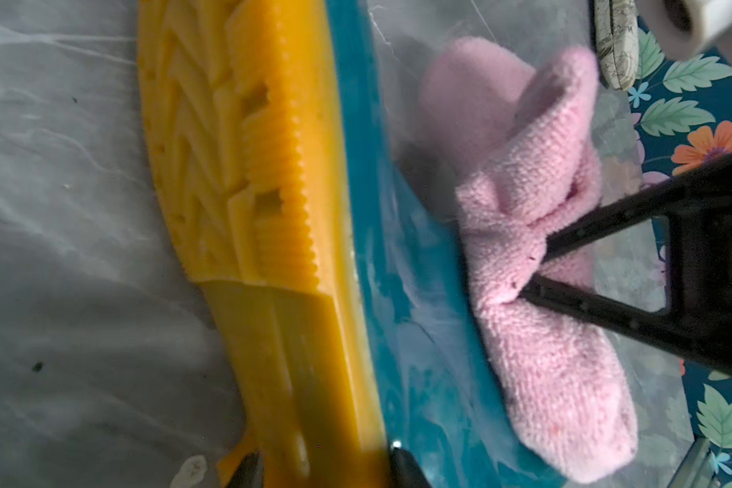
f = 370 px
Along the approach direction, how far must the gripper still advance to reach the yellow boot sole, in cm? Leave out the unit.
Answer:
2.0
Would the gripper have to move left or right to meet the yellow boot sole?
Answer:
left
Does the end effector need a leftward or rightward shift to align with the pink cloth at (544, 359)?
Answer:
right
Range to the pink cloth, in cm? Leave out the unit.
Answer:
15.2
